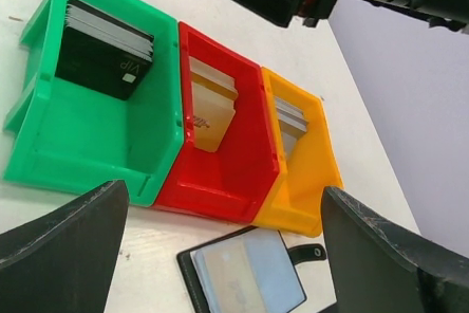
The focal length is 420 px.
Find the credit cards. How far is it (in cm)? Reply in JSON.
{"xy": [107, 51], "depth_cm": 37.0}
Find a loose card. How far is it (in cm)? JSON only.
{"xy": [244, 283], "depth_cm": 41.9}
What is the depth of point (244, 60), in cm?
46.8
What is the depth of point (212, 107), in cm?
45.4
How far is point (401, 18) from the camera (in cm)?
90.2
